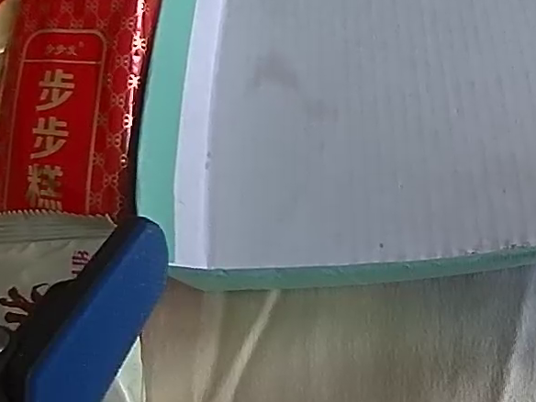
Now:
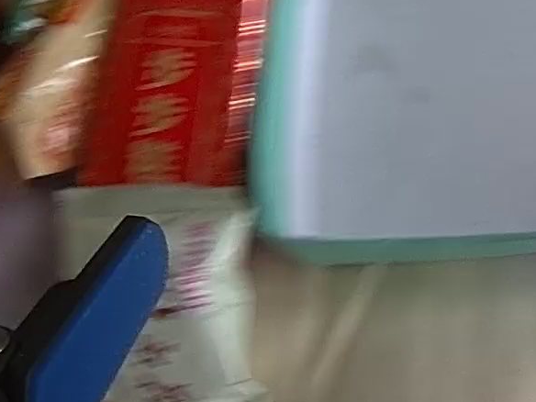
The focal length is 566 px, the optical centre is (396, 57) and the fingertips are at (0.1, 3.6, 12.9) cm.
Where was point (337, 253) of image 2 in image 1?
[230, 281]
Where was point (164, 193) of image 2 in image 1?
[53, 220]
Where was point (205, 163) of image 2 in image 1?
[99, 187]
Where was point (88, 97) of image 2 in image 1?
out of view
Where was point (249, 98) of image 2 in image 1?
[132, 119]
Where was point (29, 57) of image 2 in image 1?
out of view
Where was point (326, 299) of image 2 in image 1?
[224, 327]
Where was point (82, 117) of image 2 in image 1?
out of view
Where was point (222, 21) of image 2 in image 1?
[108, 39]
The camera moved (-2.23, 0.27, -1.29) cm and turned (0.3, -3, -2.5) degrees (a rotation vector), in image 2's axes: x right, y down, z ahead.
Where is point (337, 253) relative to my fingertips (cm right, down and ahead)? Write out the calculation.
In image 1: (230, 281)
Lens distortion: too large to triangulate
Depth by eye ≈ 13.7 cm
Right of the camera ≈ -1.5 cm
Down from the camera ≈ 5.0 cm
Offset = (right, down, depth) - fingertips = (-1.5, 5.0, 13.7) - (0.1, 3.6, 12.9) = (-1.6, 1.4, 0.8) cm
Between the fingers? maybe
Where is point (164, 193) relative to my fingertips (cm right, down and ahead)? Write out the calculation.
In image 1: (53, 220)
Lens distortion: too large to triangulate
Depth by eye ≈ 13.9 cm
Right of the camera ≈ -6.2 cm
Down from the camera ≈ 3.6 cm
Offset = (right, down, depth) - fingertips = (-6.2, 3.6, 13.9) - (0.1, 3.6, 12.9) = (-6.3, 0.0, 1.0) cm
Between the fingers? no
